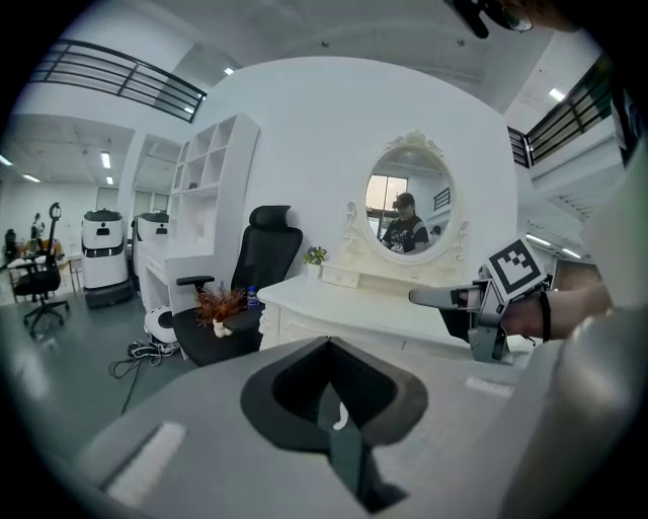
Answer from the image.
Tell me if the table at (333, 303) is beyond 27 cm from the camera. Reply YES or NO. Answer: YES
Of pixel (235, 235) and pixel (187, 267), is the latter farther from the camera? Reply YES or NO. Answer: NO
